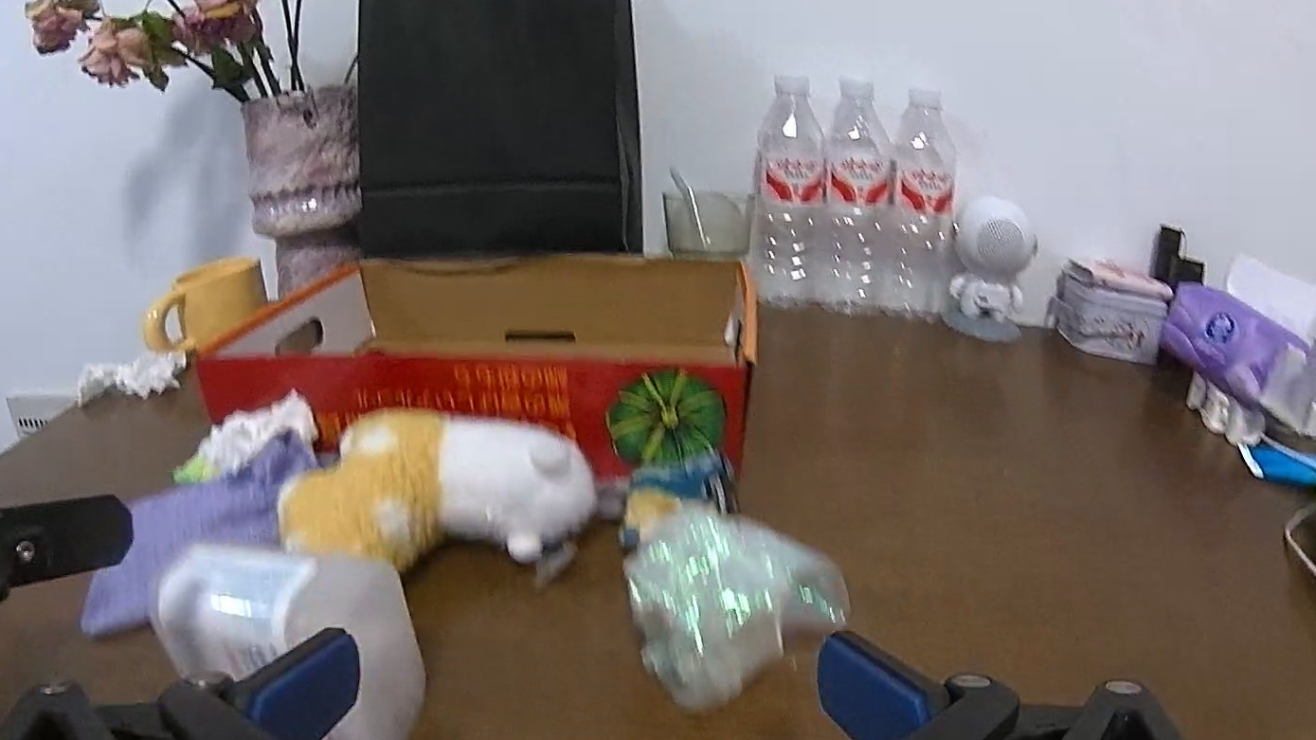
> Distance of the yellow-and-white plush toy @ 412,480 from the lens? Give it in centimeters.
roughly 29.3 centimeters
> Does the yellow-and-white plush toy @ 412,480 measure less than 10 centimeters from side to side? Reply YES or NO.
YES
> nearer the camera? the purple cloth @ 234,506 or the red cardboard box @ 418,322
the purple cloth
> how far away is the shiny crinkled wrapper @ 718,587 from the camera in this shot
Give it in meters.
roughly 0.216 meters
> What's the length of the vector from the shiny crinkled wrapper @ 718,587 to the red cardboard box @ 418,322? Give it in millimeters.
roughly 450 millimeters
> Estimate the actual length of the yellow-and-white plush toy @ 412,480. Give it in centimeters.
roughly 13.3 centimeters
